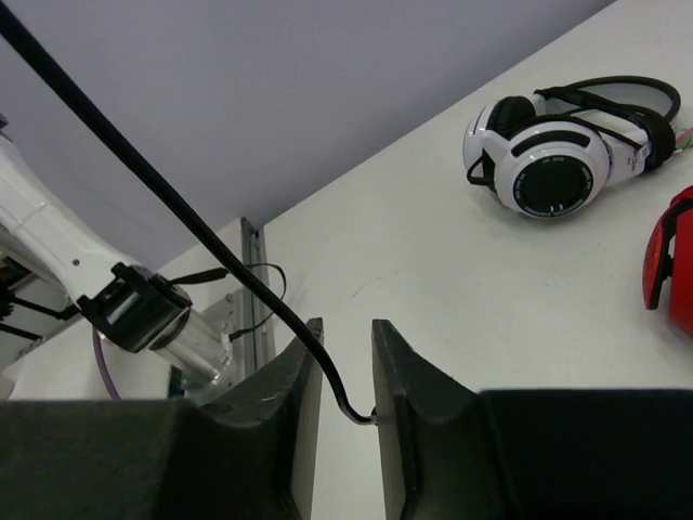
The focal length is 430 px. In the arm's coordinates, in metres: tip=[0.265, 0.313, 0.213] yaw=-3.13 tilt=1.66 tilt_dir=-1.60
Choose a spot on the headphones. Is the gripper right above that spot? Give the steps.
Headphones: pixel (539, 156)
Where the gripper would land: (509, 514)
Gap right in the picture ≈ 0.116 m
Gap up in the picture ≈ 0.235 m
Picture right, in the arm's axes = (cos(yaw), sin(yaw)) = (cos(-3.13), sin(-3.13)) = (-1.000, -0.012)
Picture up, in the arm's axes = (-sin(yaw), cos(yaw)) = (0.012, -1.000)
Move = gap right * picture right + gap up * picture up = 0.116 * (-1.000, -0.012) + 0.235 * (0.012, -1.000) = (-0.113, -0.236) m
Goal = tip + move = (0.265, 0.313) + (-0.113, -0.236) = (0.152, 0.077) m
Distance to move = sqrt((-0.113)^2 + (-0.236)^2) = 0.262 m
Lined up (within 0.02 m)? 0.262 >= 0.02, so no
